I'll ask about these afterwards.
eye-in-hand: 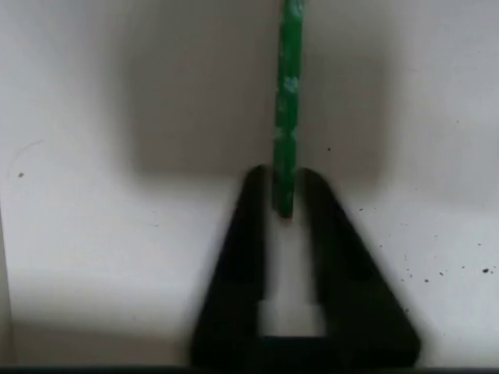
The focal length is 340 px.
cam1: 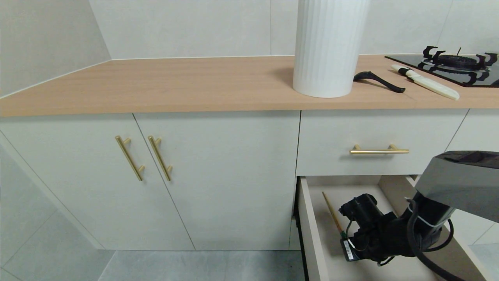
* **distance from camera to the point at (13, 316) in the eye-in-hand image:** 0.18 m
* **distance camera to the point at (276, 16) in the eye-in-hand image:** 0.12 m
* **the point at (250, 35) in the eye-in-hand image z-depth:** 0.13 m
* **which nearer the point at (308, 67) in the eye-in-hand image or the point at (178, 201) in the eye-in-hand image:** the point at (308, 67) in the eye-in-hand image
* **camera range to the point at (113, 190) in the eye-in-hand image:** 0.15 m
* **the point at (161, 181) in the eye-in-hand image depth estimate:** 0.15 m
